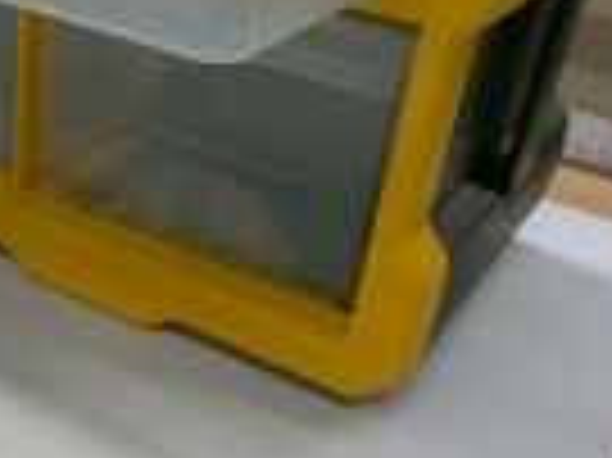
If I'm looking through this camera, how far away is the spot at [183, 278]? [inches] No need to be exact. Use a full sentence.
The estimated depth of the spot at [183, 278] from the camera is 11 inches.
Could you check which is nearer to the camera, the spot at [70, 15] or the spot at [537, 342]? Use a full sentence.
From the camera's viewpoint, the closer of the spot at [70, 15] and the spot at [537, 342] is the spot at [70, 15].
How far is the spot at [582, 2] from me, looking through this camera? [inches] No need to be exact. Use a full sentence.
Judging by eye, the spot at [582, 2] is 12 inches from the camera.
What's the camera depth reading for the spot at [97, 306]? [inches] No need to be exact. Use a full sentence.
In this image, the depth of the spot at [97, 306] is roughly 12 inches.
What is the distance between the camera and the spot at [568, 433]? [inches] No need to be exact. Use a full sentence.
Looking through the camera, the spot at [568, 433] is about 11 inches away.
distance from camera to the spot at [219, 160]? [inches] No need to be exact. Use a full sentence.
The distance from the camera to the spot at [219, 160] is 11 inches.
